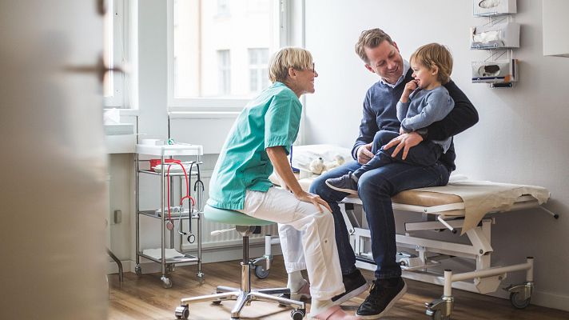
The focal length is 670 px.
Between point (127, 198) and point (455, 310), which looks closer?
point (455, 310)

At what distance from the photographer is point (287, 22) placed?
4523 millimetres

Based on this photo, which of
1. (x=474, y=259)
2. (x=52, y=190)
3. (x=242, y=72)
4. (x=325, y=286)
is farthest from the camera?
(x=242, y=72)

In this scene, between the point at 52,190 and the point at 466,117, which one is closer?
the point at 52,190

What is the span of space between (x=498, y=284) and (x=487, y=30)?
1172 millimetres

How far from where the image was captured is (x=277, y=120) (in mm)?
2656

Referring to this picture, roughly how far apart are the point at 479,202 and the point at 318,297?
0.76 meters

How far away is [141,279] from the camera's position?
3678 mm

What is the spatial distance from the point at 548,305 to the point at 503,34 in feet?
4.13

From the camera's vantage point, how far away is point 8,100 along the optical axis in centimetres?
43

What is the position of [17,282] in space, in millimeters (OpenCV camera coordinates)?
(-177, 81, 444)

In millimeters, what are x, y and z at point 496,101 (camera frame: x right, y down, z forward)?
(1021, -283, 3219)

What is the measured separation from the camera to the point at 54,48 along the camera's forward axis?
46 cm

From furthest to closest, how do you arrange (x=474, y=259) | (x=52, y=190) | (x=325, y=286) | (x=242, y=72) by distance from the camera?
(x=242, y=72) > (x=474, y=259) > (x=325, y=286) > (x=52, y=190)

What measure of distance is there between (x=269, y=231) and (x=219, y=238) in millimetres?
346

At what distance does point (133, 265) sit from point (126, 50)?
1.23 meters

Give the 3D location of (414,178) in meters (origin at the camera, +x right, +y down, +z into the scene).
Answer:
(0.56, 0.08, 2.91)

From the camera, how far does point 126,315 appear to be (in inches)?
115

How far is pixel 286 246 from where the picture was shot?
3.06 metres

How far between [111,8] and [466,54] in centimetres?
196

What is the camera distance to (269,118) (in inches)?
105

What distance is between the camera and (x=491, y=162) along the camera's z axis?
3270 mm

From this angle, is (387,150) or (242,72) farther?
(242,72)
